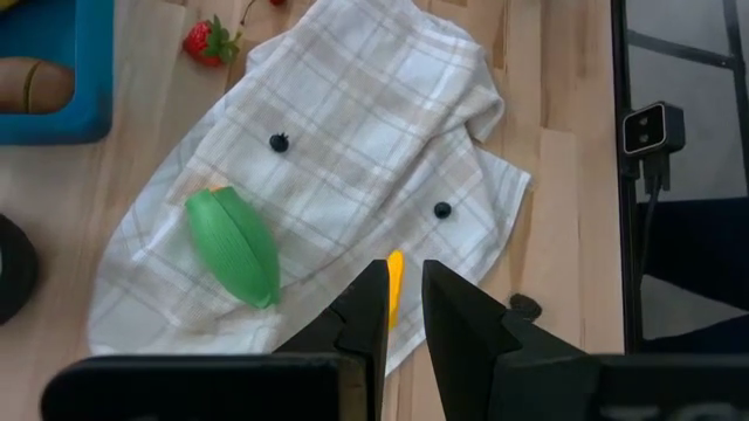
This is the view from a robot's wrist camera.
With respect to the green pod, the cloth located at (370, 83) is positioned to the right in the frame.
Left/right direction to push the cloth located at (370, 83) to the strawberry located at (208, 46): left.
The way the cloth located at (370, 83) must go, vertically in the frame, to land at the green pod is down.
